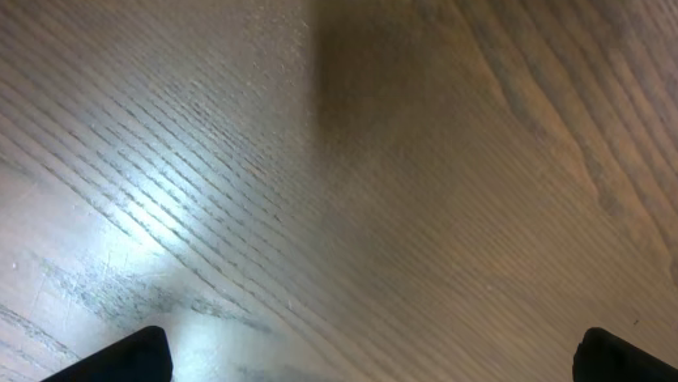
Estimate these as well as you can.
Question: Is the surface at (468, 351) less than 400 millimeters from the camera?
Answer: yes

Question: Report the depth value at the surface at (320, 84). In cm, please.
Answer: approximately 21 centimeters

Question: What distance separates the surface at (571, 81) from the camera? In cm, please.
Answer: approximately 23 centimeters

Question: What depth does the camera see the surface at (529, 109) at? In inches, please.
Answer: approximately 9 inches

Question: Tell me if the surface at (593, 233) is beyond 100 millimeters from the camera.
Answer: yes

